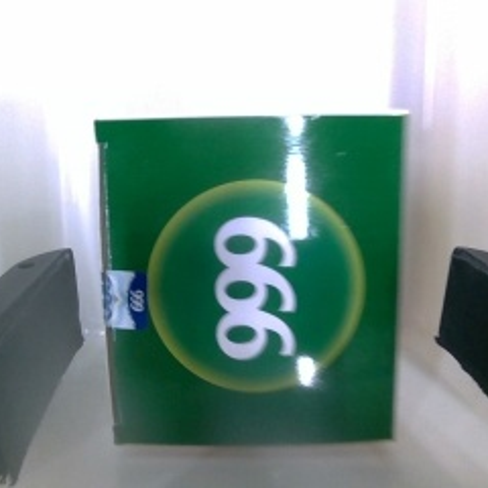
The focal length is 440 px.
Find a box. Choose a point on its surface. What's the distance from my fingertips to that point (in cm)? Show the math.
Where the fingertips would meet: pixel (255, 269), depth ~ 11.2 cm
Box: pixel (253, 200), depth ~ 10.4 cm
Ahead = object depth - fingertip depth = 10.4 - 11.2 = -0.8 cm
Right of the fingertips ~ -0.1 cm
Down from the fingertips ~ -1.7 cm
Distance = sqrt(ahead**2 + right**2 + down**2) = sqrt((-0.8)**2 + (-0.1)**2 + (-1.7)**2) = 1.9 cm
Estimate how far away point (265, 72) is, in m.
0.179
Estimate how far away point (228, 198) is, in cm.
10.4
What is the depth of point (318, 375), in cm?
10.9
